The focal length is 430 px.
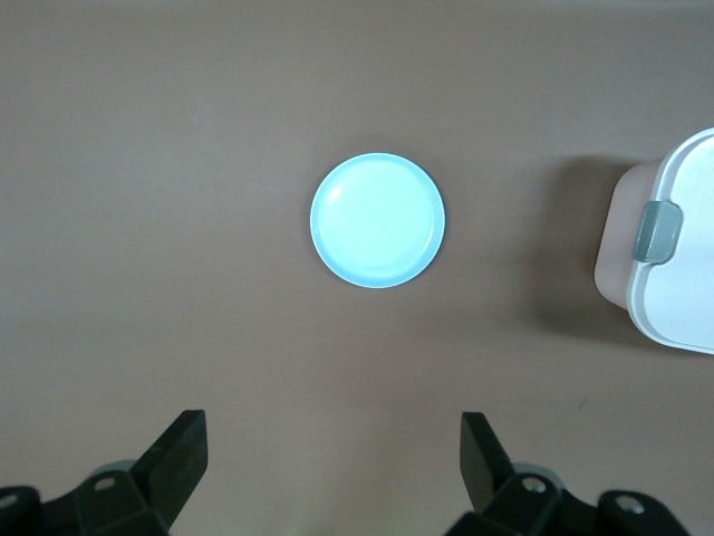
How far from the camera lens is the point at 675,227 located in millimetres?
451

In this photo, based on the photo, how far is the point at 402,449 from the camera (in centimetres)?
66.7

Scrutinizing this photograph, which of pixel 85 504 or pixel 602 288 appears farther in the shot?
pixel 602 288

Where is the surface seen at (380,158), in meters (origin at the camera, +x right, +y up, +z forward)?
(0.028, 0.157, 0.591)

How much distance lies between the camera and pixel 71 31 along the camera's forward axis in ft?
1.95

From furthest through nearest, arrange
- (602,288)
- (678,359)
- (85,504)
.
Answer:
(678,359) → (602,288) → (85,504)

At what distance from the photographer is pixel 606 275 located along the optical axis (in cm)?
56.9

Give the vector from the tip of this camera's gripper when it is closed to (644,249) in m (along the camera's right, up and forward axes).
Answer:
(0.314, 0.087, 0.294)

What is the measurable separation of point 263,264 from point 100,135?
295 millimetres

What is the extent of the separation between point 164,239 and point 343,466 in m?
0.44

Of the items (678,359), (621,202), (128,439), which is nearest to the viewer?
(621,202)

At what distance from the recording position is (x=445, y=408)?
0.66 m

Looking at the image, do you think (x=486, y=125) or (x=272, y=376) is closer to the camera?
(x=486, y=125)

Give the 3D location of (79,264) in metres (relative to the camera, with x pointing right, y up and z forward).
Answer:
(-0.421, 0.013, 0.643)

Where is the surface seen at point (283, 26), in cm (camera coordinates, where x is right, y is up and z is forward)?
(-10.4, 33.5, 58.3)

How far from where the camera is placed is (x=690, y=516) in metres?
0.67

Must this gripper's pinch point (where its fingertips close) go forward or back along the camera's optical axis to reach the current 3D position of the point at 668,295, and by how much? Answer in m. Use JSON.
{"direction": "forward", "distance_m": 0.298}

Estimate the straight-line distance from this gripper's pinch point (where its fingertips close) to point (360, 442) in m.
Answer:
0.54

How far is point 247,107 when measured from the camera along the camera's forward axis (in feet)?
1.97

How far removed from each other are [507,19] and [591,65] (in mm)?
129

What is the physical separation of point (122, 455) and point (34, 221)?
38.5cm

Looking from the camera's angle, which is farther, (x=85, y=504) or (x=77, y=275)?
(x=77, y=275)

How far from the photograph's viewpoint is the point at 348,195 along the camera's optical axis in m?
0.60

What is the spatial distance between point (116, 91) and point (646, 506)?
2.364ft

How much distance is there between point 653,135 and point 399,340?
0.45 m

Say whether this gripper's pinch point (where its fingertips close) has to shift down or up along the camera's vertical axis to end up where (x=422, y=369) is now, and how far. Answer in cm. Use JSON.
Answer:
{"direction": "down", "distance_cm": 8.2}

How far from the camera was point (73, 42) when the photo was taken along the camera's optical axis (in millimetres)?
596
